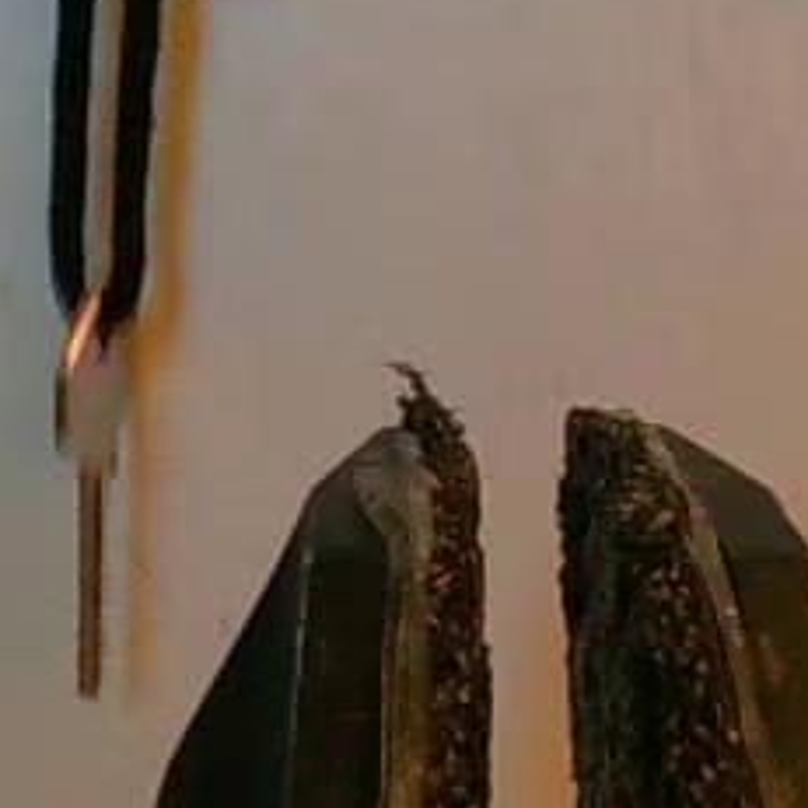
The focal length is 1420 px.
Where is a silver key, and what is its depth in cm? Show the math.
Position in the image: (89, 383)
Endpoints: (90, 295), (90, 697)
Apparent size = 697 - 295 = 402 px
Actual size ≈ 4.5 cm
Depth = focal length × actual size / apparent size = 1420 × 4.5 / 402 = 15.9 cm
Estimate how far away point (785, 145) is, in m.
0.14
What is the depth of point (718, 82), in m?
0.14
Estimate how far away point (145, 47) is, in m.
0.15
